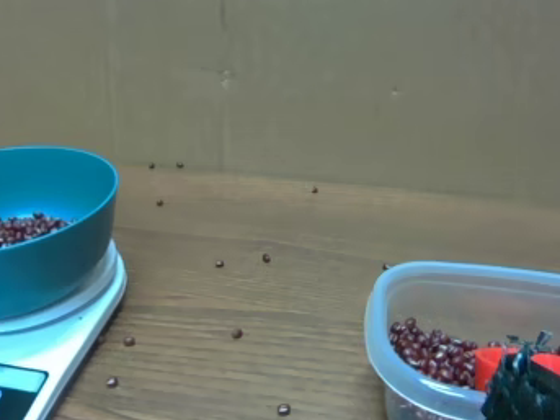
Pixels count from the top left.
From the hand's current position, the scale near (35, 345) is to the left.
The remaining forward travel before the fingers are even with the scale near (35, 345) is 8 inches.
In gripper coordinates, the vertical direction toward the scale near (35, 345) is down.
